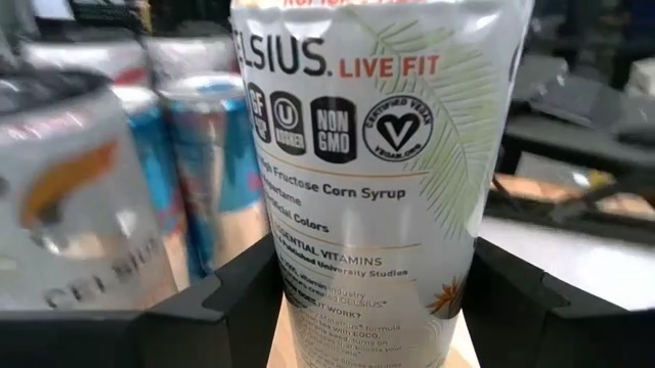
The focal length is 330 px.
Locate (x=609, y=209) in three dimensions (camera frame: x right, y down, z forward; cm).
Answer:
(50.3, 3.9, 59.0)

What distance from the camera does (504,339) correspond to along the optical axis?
0.070 metres

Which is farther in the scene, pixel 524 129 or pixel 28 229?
pixel 524 129

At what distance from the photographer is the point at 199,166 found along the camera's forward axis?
7.02 inches

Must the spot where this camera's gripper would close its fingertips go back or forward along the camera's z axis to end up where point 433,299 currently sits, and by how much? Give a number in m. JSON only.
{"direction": "back", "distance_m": 0.037}

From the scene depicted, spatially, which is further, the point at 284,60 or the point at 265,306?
the point at 265,306

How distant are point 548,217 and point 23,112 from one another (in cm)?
63.7

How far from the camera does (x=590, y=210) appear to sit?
1.869 ft

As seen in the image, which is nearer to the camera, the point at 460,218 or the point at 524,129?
the point at 460,218

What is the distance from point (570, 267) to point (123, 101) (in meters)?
0.565

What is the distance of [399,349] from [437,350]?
0.045 ft

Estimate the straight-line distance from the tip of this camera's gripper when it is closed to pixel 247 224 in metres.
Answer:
0.114

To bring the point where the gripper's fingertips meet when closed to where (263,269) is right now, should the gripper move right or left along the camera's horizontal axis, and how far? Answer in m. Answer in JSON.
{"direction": "left", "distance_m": 0.026}

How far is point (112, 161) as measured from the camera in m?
0.100

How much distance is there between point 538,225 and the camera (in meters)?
0.551

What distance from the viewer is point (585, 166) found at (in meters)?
0.704

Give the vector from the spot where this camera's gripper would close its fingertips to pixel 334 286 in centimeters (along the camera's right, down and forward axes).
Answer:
(-0.9, 0.2, -3.9)

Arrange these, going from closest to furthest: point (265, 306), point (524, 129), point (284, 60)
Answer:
point (284, 60)
point (265, 306)
point (524, 129)

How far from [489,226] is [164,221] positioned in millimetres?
519

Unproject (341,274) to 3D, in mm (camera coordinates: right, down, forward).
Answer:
(2, 18, 68)

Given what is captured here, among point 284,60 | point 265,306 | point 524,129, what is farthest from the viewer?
point 524,129

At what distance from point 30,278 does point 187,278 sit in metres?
0.110

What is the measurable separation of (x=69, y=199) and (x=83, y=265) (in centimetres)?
2.2

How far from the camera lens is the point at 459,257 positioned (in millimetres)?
71

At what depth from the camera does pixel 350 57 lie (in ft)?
0.153

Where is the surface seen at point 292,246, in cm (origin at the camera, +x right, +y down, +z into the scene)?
(-0.8, 1.3, 7.3)

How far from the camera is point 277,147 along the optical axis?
6.1 centimetres
